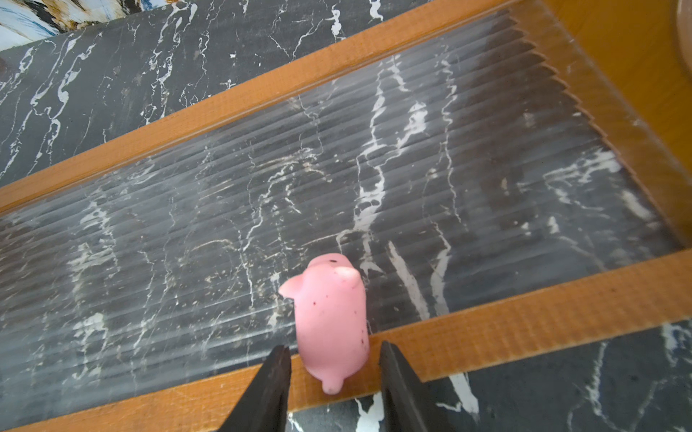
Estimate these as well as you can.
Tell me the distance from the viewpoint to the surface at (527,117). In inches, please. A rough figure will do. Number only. 5
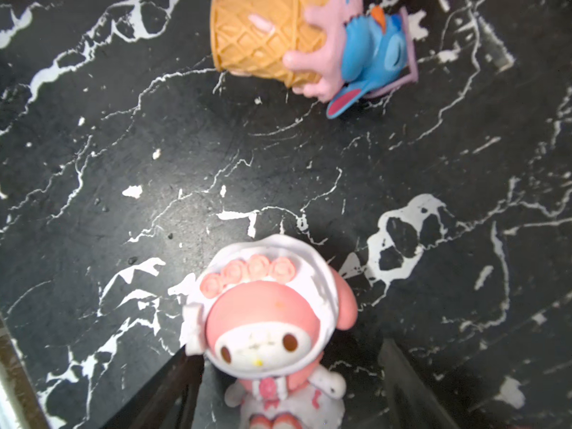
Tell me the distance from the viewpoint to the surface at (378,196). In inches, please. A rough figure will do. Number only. 4
